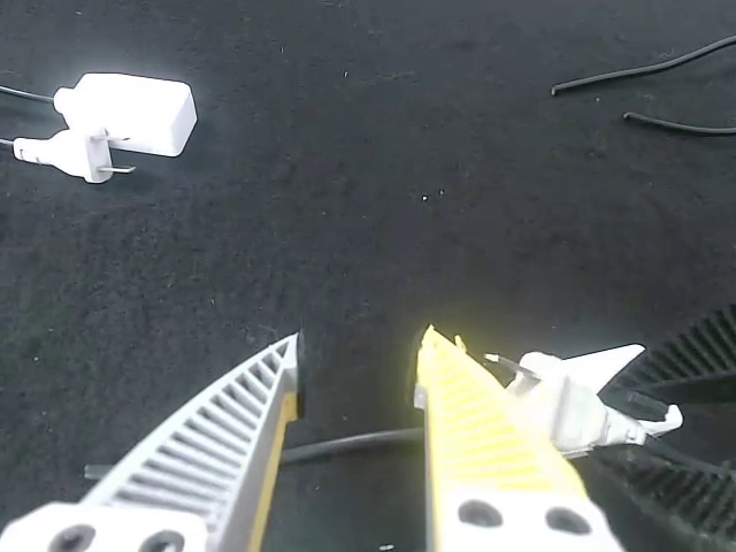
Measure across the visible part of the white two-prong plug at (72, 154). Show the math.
True span ≈ 1.9 cm
Opposite edges: (72, 175), (74, 130)
Span in the image = √((74 - 72)² + (175 - 130)²) = 45 px
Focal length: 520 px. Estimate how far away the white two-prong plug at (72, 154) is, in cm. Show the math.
Distance = focal length × true span / span in the image = 520 × 1.9 / 45 = 22.0 cm
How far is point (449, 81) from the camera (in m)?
0.275
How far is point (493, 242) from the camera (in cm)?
22.0
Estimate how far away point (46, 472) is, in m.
0.162
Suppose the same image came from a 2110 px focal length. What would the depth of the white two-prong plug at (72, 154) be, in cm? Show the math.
Distance = focal length × true span / span in the image = 2110 × 1.9 / 45 = 89.1 cm
